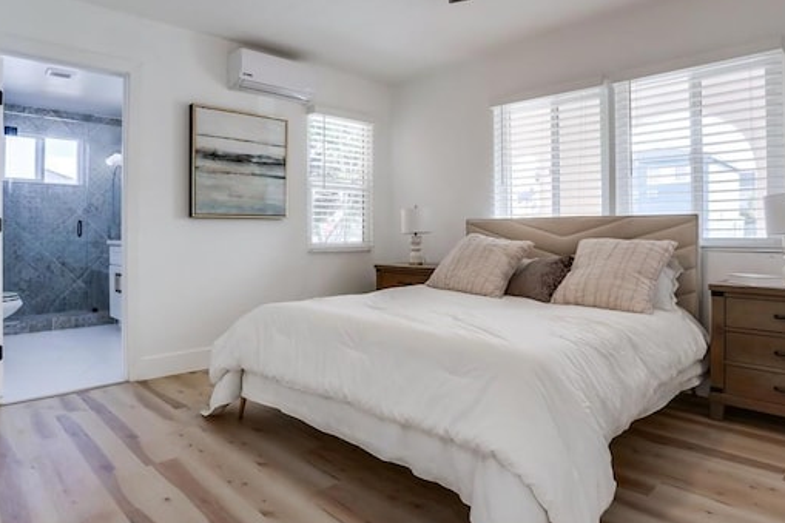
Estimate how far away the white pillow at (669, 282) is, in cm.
286.3
